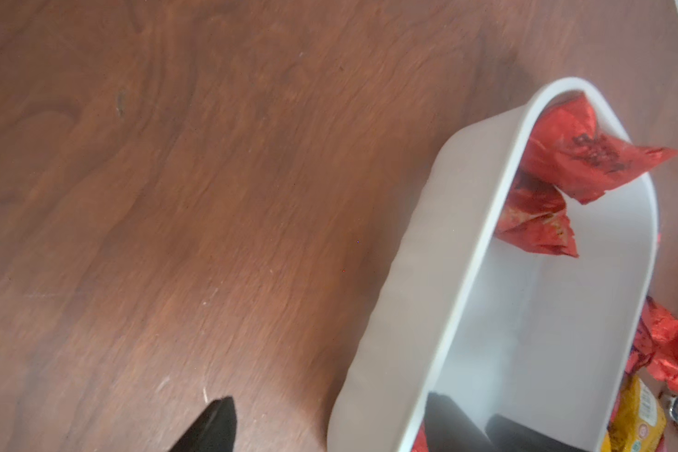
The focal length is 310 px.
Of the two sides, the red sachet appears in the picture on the right.
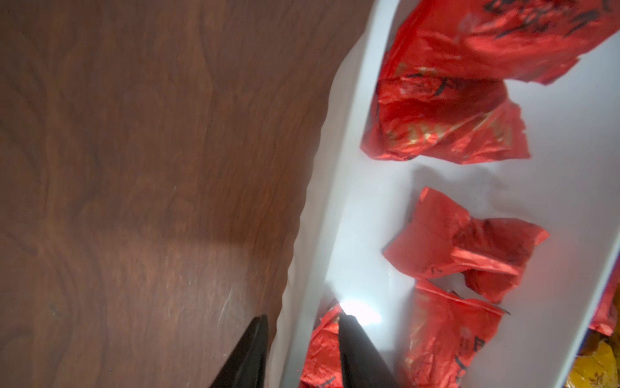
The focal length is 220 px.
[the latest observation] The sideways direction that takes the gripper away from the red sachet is left.
